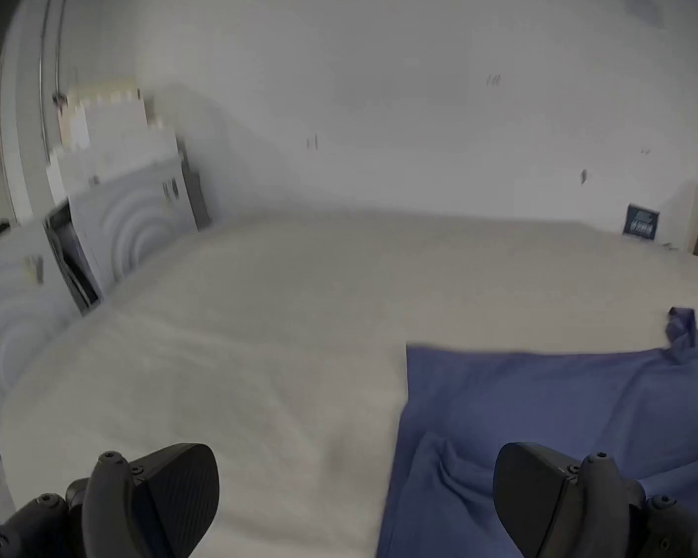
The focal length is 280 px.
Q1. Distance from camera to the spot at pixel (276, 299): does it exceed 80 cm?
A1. no

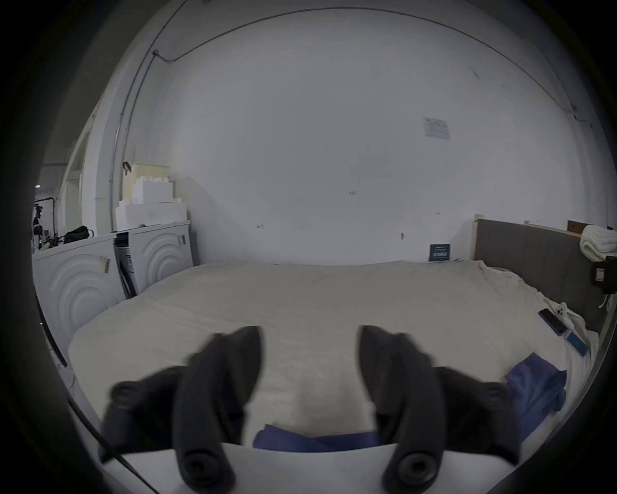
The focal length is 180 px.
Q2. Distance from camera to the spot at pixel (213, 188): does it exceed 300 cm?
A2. no

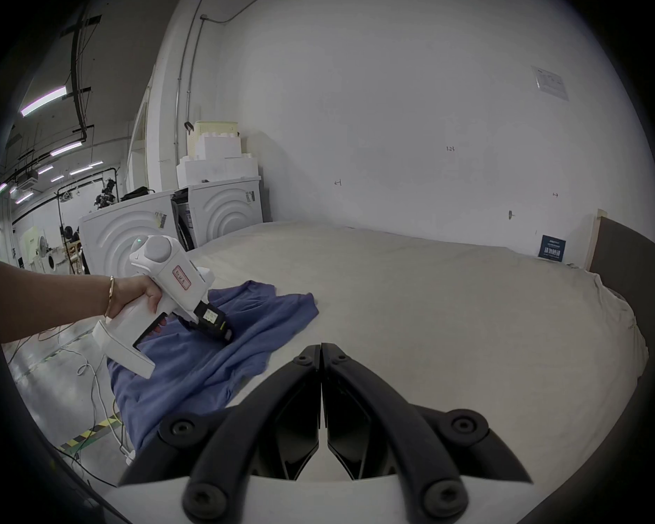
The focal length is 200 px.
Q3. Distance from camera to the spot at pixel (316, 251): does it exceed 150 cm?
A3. no

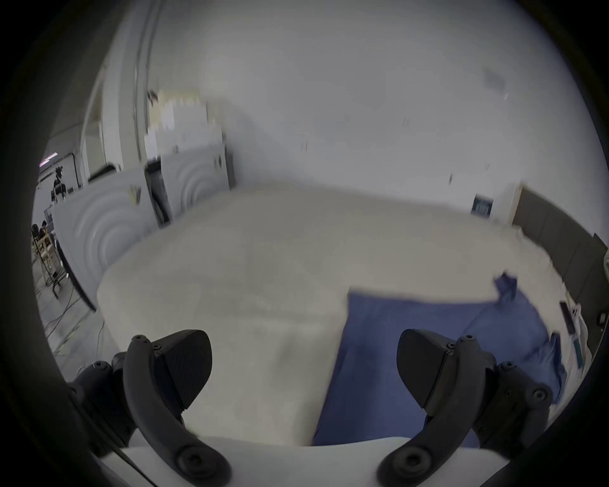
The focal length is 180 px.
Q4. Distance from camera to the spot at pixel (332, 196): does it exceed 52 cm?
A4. yes

